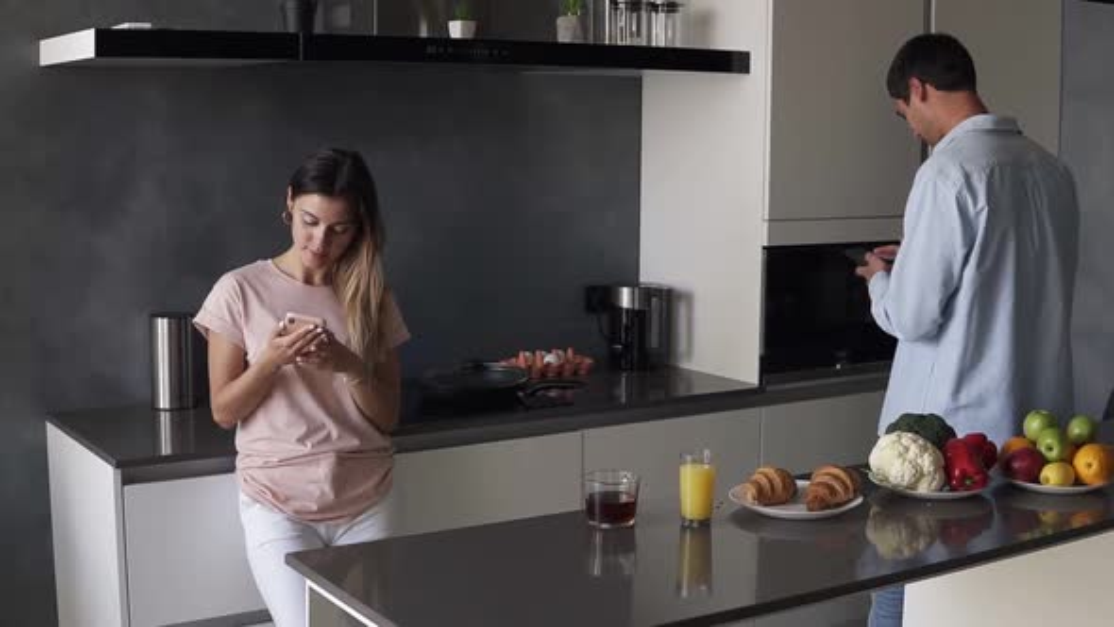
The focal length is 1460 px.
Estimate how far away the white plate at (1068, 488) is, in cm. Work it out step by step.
Opposite edges: (1009, 481), (1113, 483)
Physical size ~ 17.1 cm
Size in the image = sqrt((1113 - 1009)**2 + (483 - 481)**2) = 104 px
Distance from the camera = focal length * physical size / size in the image = 1460 * 17.1 / 104 = 240.1 cm
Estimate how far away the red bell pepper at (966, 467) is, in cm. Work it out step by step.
Opposite edges: (964, 438), (964, 491)
Physical size ~ 8.5 cm
Size in the image = 491 - 438 = 53 px
Distance from the camera = focal length * physical size / size in the image = 1460 * 8.5 / 53 = 234.2 cm
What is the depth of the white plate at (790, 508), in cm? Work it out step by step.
Opposite edges: (727, 497), (864, 497)
Physical size ~ 21.1 cm
Size in the image = 864 - 727 = 137 px
Distance from the camera = focal length * physical size / size in the image = 1460 * 21.1 / 137 = 224.9 cm
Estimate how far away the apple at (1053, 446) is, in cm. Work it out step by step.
Opposite edges: (1035, 444), (1069, 444)
Physical size ~ 5.6 cm
Size in the image = 1069 - 1035 = 34 px
Distance from the camera = focal length * physical size / size in the image = 1460 * 5.6 / 34 = 240.5 cm
